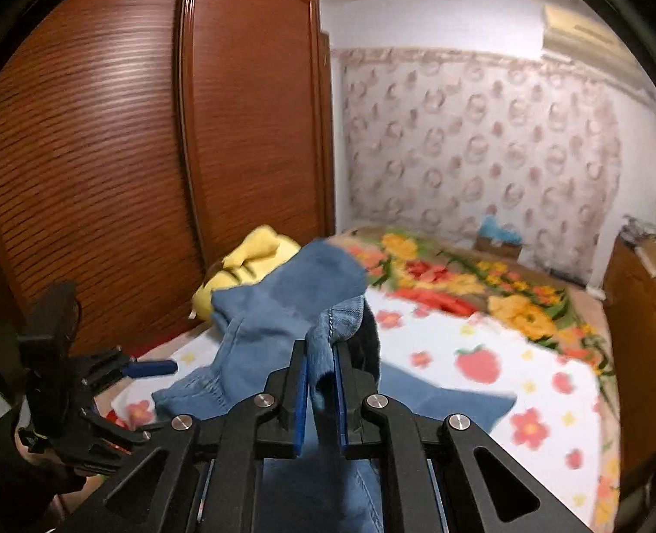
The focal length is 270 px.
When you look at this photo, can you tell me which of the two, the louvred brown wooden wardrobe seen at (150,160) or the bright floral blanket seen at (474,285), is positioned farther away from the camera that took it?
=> The bright floral blanket.
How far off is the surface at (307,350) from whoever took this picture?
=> 0.12 m.
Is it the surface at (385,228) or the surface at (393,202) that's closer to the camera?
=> The surface at (385,228).
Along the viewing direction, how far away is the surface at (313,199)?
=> 1.41 m.
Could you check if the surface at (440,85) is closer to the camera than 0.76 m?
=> No.
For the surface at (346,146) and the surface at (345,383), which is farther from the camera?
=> The surface at (346,146).
